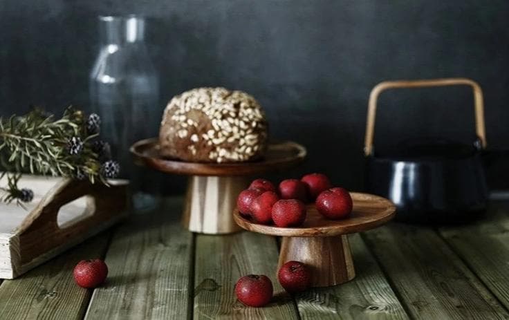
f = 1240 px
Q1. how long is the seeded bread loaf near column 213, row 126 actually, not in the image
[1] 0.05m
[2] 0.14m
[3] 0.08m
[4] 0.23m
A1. [2] 0.14m

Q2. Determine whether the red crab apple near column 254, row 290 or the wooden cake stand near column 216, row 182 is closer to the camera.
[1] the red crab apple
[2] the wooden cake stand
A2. [1] the red crab apple

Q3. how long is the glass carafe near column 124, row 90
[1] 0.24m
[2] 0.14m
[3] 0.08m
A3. [1] 0.24m

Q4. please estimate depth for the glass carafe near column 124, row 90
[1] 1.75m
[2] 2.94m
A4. [1] 1.75m

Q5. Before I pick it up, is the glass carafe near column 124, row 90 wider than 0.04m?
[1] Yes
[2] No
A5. [1] Yes

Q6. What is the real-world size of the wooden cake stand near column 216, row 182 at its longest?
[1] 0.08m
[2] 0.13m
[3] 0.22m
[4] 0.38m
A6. [3] 0.22m

